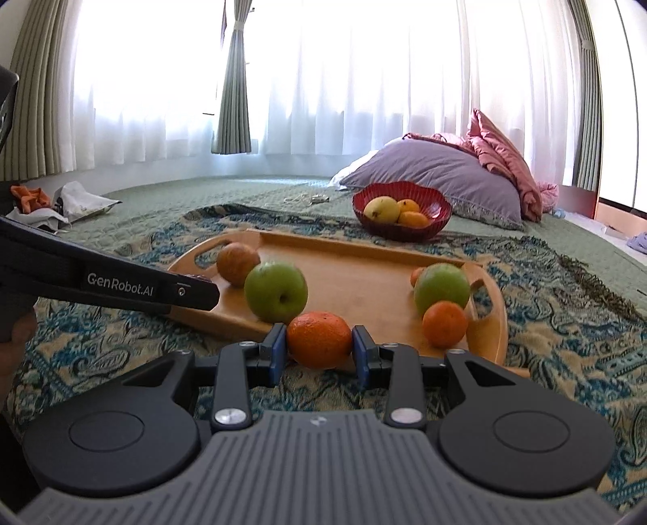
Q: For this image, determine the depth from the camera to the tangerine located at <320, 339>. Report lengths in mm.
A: Its depth is about 131 millimeters.
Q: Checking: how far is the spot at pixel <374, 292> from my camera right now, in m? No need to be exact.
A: Its depth is about 0.34 meters.
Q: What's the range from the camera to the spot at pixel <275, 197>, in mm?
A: Roughly 1051 millimeters.
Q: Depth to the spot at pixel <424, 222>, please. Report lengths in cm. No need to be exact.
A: Somewhere near 60 centimeters.
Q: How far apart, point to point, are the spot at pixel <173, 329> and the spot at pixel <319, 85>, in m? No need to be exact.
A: It comes to 1.75 meters.
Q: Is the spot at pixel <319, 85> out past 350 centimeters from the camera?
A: No
